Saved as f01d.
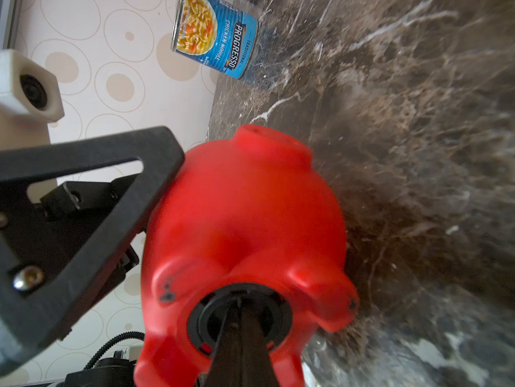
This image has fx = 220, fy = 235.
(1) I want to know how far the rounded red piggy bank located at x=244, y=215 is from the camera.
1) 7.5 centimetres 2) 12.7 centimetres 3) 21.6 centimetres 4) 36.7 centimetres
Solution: 1) 7.5 centimetres
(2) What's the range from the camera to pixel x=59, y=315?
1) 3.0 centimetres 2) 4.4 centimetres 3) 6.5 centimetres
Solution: 3) 6.5 centimetres
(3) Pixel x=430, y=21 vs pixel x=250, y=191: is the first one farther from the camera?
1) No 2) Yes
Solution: 2) Yes
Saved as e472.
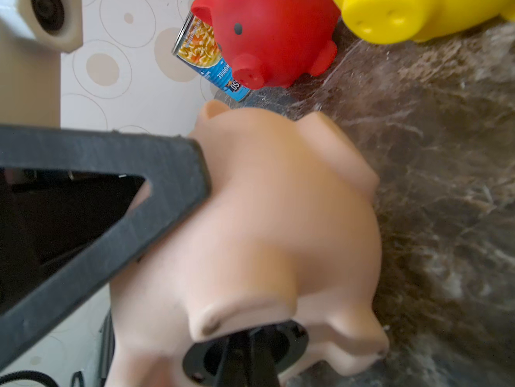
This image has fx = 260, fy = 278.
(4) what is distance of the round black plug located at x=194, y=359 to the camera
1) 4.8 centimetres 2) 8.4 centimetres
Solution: 2) 8.4 centimetres
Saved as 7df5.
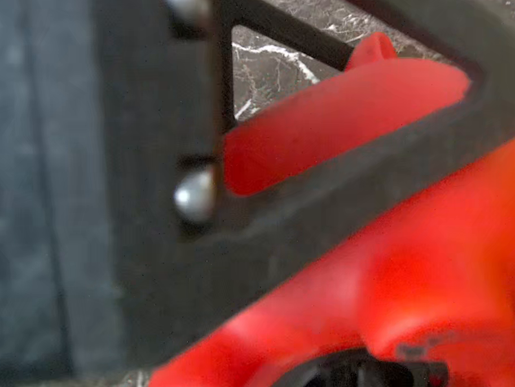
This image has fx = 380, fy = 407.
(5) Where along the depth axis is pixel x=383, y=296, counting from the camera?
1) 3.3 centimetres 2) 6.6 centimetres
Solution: 2) 6.6 centimetres
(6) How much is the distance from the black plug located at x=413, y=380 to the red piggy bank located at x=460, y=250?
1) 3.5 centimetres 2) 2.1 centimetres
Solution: 1) 3.5 centimetres
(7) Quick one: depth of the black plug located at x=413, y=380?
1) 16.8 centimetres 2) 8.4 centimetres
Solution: 2) 8.4 centimetres
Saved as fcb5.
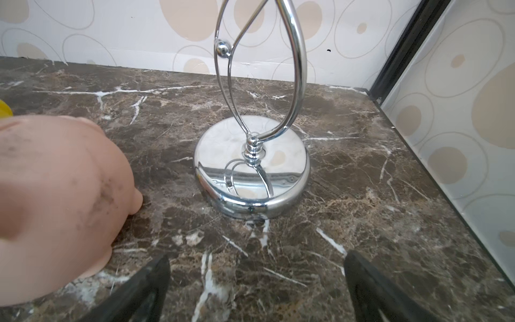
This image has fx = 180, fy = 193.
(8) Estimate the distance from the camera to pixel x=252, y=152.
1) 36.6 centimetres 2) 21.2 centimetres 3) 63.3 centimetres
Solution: 2) 21.2 centimetres
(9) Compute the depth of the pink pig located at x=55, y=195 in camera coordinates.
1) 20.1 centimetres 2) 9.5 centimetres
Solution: 2) 9.5 centimetres
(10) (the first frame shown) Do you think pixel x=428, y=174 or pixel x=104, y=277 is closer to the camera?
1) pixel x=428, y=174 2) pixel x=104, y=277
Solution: 2) pixel x=104, y=277
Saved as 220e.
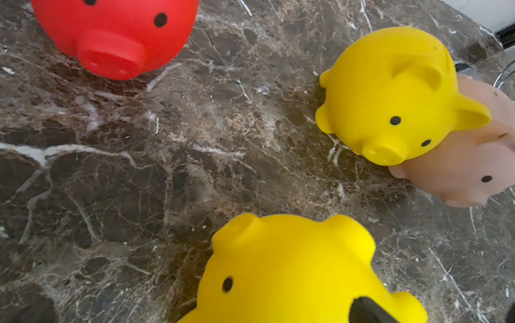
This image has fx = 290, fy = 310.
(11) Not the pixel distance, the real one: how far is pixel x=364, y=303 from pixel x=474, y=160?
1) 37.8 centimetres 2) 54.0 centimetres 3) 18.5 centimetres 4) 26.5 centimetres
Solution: 4) 26.5 centimetres
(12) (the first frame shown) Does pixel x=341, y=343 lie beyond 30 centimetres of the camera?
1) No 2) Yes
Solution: 1) No
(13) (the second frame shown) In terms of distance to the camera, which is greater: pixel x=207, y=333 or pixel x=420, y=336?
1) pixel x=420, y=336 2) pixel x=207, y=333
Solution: 1) pixel x=420, y=336
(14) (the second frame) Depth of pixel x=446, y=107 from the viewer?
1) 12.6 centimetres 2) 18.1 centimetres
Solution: 1) 12.6 centimetres
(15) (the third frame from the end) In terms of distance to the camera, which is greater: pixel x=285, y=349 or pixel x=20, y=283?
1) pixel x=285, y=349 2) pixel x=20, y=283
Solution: 1) pixel x=285, y=349
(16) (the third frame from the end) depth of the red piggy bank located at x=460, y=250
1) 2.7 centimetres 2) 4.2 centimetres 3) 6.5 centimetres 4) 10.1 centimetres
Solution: 3) 6.5 centimetres
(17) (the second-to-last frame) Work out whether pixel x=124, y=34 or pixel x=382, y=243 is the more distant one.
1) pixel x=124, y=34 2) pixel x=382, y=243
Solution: 1) pixel x=124, y=34
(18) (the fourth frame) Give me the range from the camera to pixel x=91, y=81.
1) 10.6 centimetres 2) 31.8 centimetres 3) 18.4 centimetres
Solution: 2) 31.8 centimetres
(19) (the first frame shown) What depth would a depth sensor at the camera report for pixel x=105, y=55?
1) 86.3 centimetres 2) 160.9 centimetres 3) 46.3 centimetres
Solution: 3) 46.3 centimetres
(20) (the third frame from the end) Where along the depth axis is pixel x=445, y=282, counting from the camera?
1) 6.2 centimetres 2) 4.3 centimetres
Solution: 1) 6.2 centimetres
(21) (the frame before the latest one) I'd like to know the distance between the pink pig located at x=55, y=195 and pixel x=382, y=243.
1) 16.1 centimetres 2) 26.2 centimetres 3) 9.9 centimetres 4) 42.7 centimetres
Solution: 2) 26.2 centimetres
